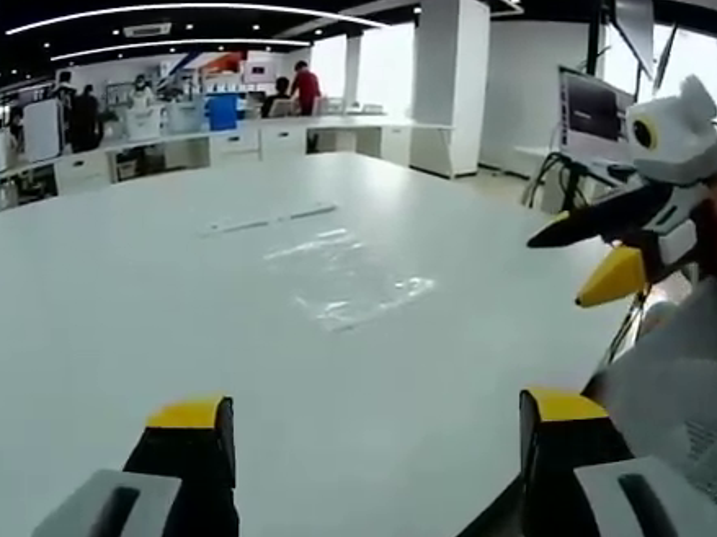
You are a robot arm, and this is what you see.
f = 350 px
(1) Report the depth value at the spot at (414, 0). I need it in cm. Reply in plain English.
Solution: Relative to the camera, the spot at (414, 0) sits at a depth of 397.6 centimeters.
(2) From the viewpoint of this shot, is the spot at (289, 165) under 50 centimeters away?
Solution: no
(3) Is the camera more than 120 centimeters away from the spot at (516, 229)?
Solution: no
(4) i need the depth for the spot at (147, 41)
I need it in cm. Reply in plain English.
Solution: The distance from the camera to the spot at (147, 41) is 456.9 centimeters.
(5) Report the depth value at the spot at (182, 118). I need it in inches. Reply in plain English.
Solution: The spot at (182, 118) is at a depth of 90.2 inches.
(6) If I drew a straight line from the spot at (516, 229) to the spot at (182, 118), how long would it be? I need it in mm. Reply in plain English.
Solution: Going straight from the spot at (516, 229) to the spot at (182, 118) covers 2615 millimeters.
